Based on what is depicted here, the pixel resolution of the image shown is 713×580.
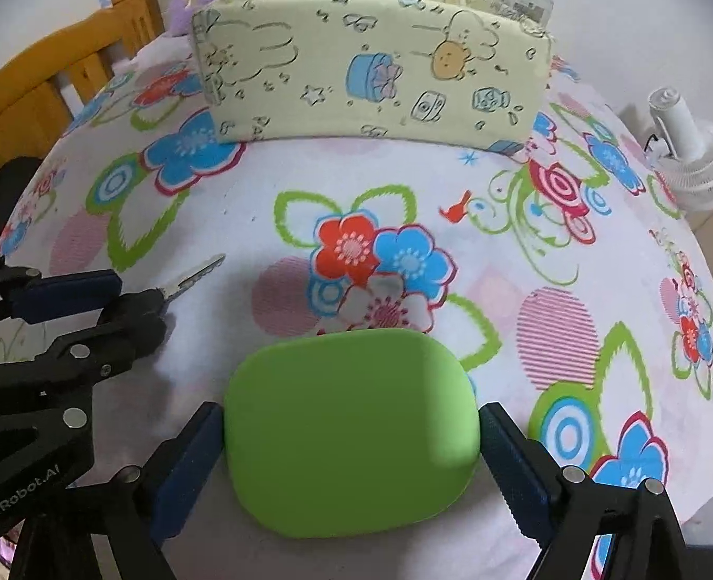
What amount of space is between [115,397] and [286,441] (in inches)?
3.60

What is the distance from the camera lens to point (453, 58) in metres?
0.14

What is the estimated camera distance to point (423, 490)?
9.1 centimetres

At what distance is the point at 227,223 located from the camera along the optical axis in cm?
15.9

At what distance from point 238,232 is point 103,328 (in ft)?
0.28

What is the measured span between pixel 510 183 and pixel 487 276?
81mm

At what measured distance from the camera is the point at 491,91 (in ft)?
0.50

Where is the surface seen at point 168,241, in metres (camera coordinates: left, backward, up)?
(0.101, -0.153, 0.028)

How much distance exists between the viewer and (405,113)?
0.17 meters

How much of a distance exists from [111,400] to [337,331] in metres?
0.12

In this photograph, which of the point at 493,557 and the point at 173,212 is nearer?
the point at 493,557

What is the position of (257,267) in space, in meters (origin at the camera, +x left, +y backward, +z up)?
(0.047, -0.148, 0.011)

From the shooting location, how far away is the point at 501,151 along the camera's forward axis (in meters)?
0.20

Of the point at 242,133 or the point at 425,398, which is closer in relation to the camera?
the point at 425,398

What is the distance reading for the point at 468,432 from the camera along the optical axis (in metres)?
0.10

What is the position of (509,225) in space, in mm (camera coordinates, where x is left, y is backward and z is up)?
(-88, -170, 38)

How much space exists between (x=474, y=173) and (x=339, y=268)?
0.371 ft

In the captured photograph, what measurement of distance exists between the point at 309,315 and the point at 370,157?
10.8 cm

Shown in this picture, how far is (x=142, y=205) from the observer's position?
0.17 metres

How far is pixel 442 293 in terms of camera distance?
0.483 feet

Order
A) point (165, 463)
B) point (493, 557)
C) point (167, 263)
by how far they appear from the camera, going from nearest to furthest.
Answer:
1. point (165, 463)
2. point (493, 557)
3. point (167, 263)

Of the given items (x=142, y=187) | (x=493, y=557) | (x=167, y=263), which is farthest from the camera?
(x=142, y=187)

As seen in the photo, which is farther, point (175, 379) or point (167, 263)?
point (167, 263)
